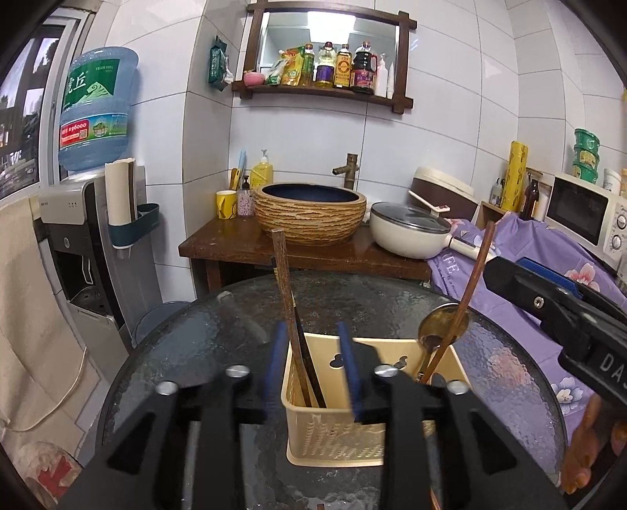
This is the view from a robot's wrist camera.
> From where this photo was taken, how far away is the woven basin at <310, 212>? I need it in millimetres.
Approximately 649mm.
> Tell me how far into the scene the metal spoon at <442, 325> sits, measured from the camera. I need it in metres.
0.164m.
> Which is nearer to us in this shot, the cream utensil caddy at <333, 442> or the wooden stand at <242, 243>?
I'd say the cream utensil caddy.
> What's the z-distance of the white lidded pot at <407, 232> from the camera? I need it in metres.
Approximately 0.652m.
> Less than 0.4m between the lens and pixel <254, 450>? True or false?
true
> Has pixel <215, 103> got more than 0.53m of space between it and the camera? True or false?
true
